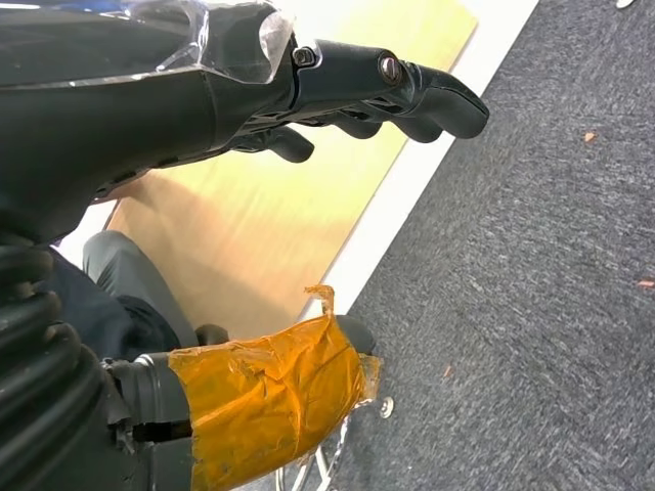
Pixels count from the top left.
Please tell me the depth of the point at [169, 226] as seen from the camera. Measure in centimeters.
Roughly 81.7 cm.

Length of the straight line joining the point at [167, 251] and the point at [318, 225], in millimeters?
About 285 mm, straight-line.

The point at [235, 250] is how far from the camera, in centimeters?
Around 82.9 cm.

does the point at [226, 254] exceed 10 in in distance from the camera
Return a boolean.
True

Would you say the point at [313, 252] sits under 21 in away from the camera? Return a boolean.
False

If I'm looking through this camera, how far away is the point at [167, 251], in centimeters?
83.9 cm.

